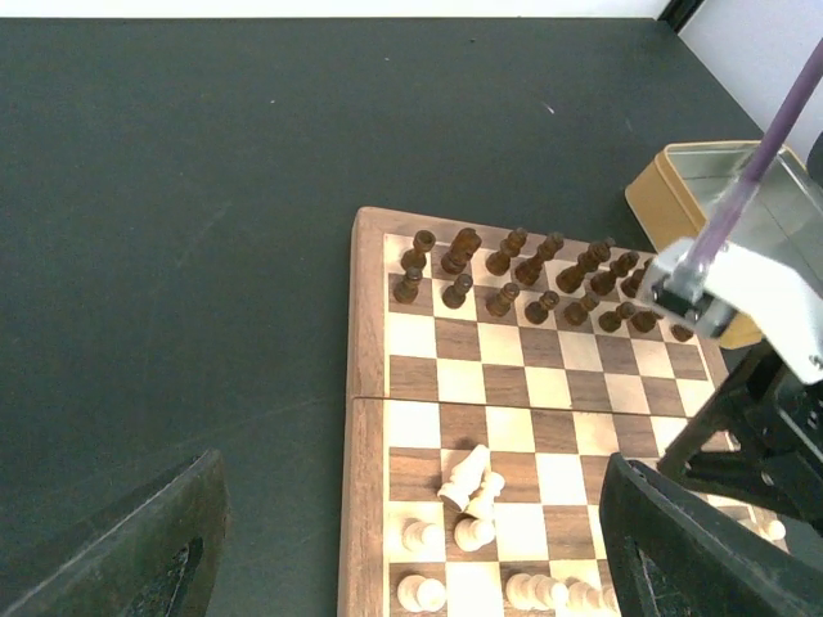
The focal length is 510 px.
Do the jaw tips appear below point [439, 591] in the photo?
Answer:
no
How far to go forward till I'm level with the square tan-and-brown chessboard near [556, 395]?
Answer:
20.4 cm
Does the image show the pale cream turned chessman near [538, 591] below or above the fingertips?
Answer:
below
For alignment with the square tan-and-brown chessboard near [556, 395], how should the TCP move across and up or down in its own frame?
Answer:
9.0 cm right, 12.1 cm down
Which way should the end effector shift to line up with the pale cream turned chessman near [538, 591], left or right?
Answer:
right
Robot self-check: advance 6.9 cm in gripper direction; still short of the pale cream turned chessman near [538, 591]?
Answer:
yes
